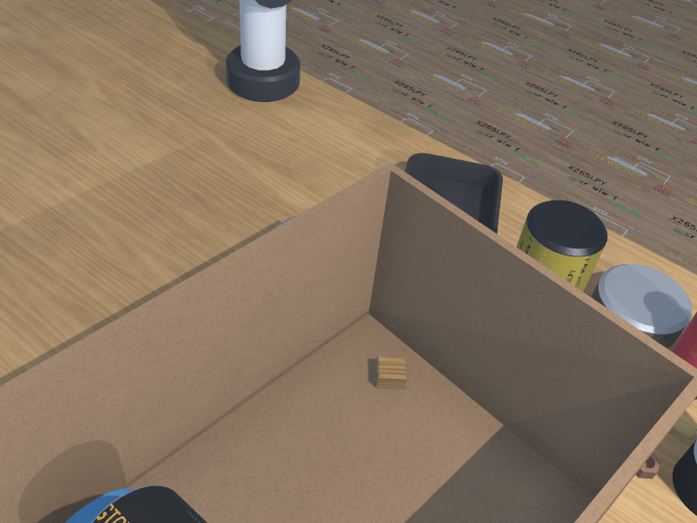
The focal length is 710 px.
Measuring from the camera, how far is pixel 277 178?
2.543 ft

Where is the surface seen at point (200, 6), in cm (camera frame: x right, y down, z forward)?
(-57.5, -99.2, 275.2)

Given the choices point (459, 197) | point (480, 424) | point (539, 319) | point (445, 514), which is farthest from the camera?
point (459, 197)

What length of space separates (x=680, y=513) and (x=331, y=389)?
285mm

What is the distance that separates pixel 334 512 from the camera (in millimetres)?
514

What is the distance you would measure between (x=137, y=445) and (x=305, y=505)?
0.128 metres

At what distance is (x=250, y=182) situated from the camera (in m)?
0.766

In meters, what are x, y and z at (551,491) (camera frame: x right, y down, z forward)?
(0.155, 0.175, 0.539)

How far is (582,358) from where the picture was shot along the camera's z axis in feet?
1.559

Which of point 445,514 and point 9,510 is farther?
point 445,514

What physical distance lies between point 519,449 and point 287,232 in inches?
10.22

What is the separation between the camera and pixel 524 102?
8.067 feet

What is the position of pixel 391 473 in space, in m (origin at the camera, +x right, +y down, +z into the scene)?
(0.033, 0.162, 0.539)

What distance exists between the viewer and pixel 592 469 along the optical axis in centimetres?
52.2

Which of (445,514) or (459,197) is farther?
(459,197)

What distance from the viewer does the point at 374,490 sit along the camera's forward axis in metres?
0.528

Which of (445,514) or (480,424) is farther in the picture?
(480,424)

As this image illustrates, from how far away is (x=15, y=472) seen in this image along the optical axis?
1.355 feet

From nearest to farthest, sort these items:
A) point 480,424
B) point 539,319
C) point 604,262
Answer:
1. point 539,319
2. point 480,424
3. point 604,262

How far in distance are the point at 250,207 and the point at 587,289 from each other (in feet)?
1.150

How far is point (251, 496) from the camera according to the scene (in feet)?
1.698

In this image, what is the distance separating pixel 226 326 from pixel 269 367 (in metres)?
0.093

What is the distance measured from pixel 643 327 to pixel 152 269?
0.450m
